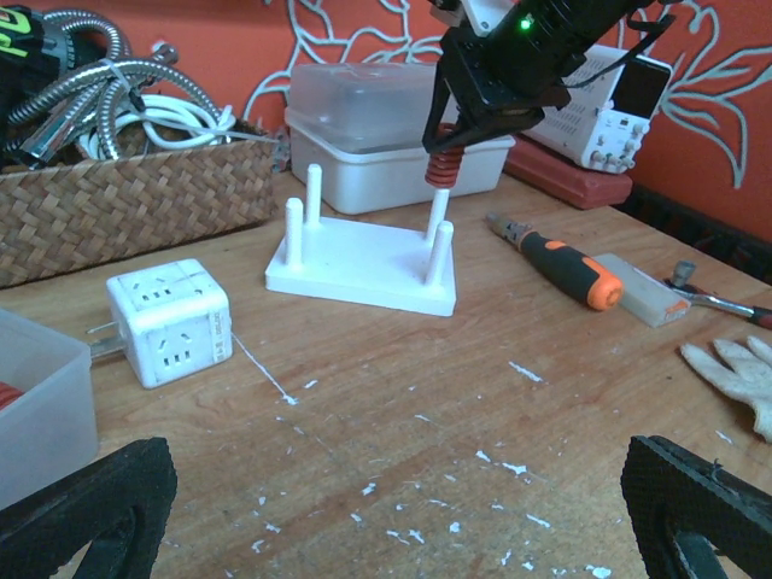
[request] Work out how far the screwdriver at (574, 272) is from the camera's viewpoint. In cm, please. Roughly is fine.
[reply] 43 cm
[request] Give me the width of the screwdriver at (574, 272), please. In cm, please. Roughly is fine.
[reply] 4 cm
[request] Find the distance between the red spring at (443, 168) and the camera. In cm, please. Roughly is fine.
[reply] 42 cm
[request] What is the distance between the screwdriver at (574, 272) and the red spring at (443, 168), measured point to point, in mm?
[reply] 154 mm
